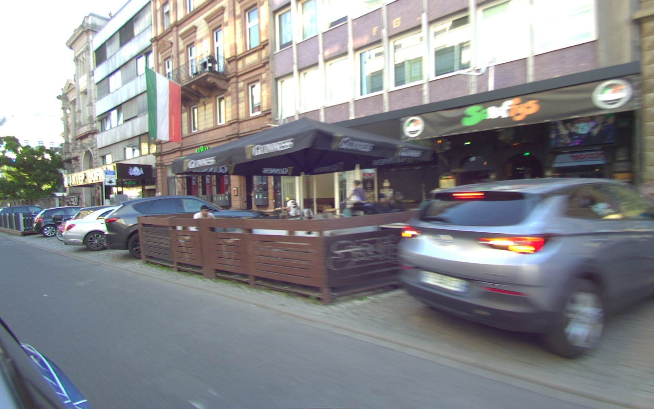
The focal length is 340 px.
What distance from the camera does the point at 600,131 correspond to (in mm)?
8033

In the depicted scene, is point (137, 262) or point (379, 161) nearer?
point (379, 161)

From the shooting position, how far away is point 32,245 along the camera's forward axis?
14.9 m

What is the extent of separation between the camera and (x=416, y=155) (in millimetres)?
7198

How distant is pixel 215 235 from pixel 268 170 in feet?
10.8

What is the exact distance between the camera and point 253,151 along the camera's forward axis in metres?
5.40

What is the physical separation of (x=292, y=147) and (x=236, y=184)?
13613 mm

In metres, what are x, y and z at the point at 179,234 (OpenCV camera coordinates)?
(-3.01, 0.64, 7.16)

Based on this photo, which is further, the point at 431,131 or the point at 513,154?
the point at 513,154

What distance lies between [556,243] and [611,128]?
23.8 feet

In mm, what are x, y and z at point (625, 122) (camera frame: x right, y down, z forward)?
(7229, -1861, 8086)

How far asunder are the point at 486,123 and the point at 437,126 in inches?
45.5

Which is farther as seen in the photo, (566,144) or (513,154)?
(513,154)

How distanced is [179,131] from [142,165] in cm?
859

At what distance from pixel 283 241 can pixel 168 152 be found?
2023cm

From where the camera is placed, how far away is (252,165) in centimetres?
862

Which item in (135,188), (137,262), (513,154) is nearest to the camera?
(137,262)

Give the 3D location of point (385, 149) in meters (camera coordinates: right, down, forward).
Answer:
(1.13, -0.94, 6.11)

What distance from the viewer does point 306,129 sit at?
4731 mm

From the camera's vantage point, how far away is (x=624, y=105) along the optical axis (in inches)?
246

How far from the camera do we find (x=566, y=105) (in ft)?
22.6

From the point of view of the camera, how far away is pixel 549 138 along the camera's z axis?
8604 mm

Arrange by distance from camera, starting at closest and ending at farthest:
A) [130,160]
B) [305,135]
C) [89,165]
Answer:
[305,135] < [130,160] < [89,165]
